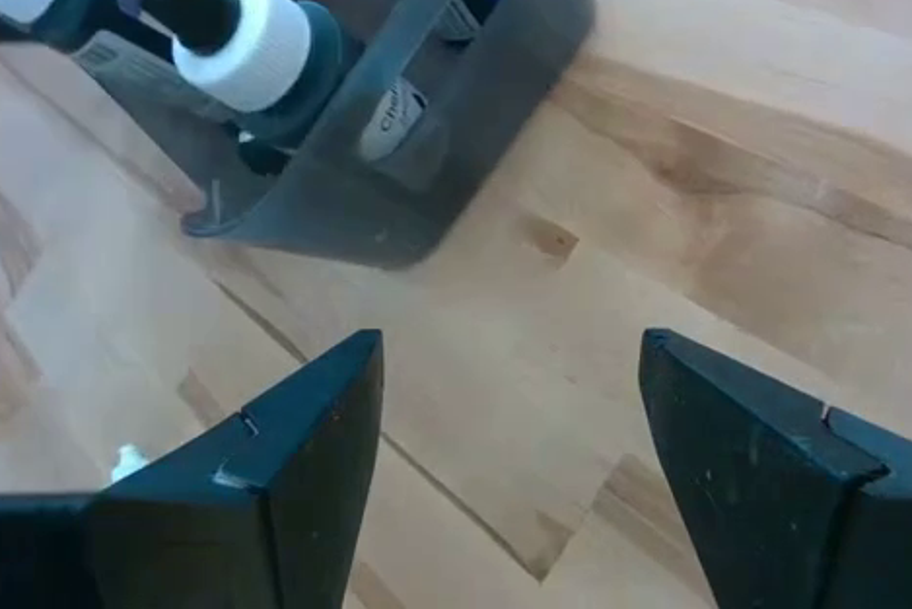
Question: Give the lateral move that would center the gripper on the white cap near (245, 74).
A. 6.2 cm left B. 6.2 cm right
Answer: A

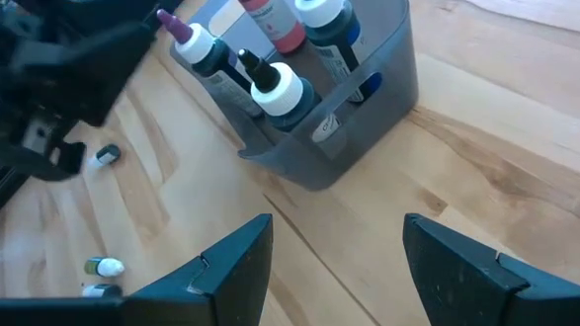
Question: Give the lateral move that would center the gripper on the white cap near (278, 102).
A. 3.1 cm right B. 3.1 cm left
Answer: B

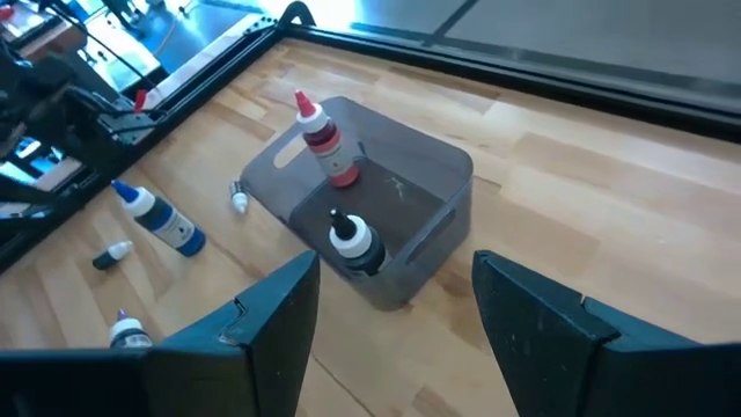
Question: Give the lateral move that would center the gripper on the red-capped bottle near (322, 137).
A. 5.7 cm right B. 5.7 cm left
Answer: B

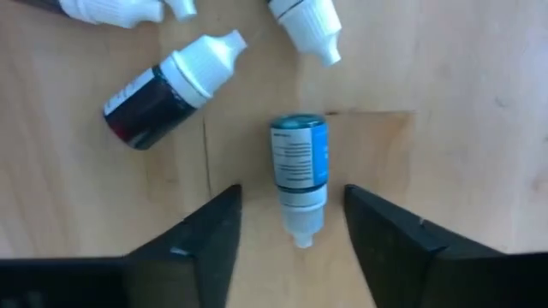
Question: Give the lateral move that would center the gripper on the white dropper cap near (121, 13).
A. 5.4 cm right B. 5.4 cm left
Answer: B

